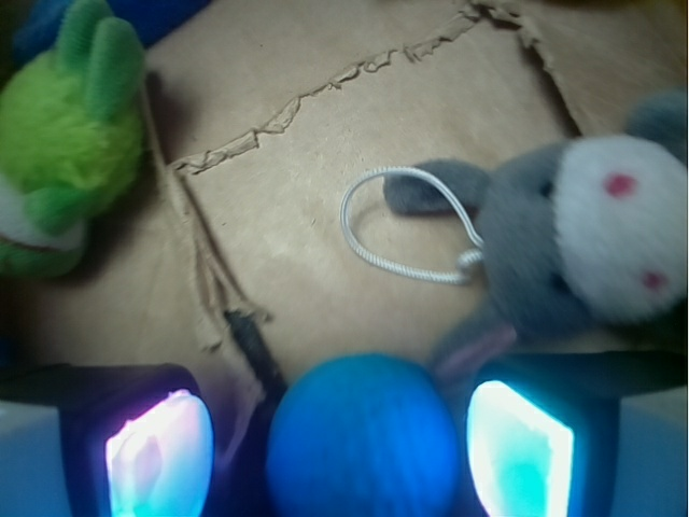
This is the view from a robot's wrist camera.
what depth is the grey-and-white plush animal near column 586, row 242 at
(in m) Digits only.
0.055
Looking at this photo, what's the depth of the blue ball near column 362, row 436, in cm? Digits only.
6.3
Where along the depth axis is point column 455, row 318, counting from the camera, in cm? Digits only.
9.3
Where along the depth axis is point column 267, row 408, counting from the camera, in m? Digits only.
0.085
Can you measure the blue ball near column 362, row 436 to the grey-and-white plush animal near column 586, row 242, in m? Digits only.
0.050
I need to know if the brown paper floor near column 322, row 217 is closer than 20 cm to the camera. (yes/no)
yes
